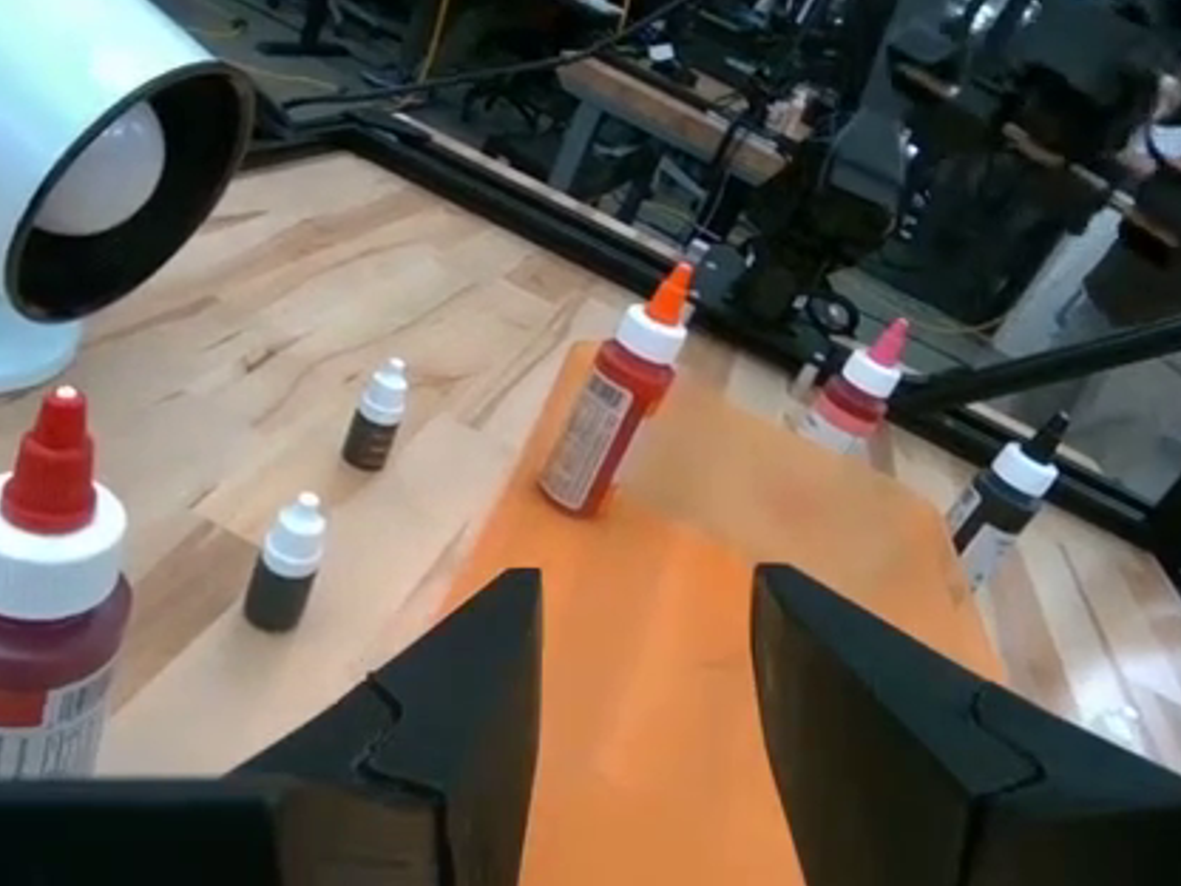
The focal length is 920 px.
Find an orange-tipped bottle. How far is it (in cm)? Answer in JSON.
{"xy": [631, 373], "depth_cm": 38.9}
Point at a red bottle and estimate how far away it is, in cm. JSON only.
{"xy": [26, 617], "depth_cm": 16.3}
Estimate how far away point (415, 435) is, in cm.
43.2
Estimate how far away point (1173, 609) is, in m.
0.651
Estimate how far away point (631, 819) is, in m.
0.291
